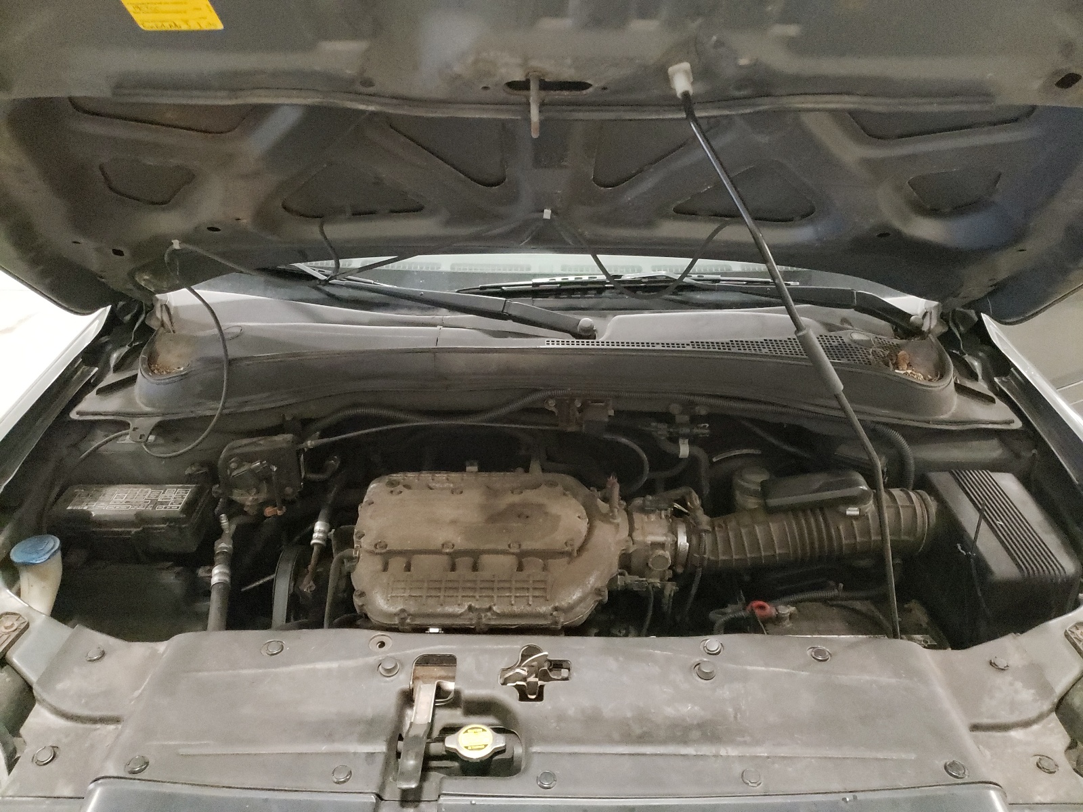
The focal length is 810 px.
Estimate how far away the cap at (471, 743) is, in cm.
83.6
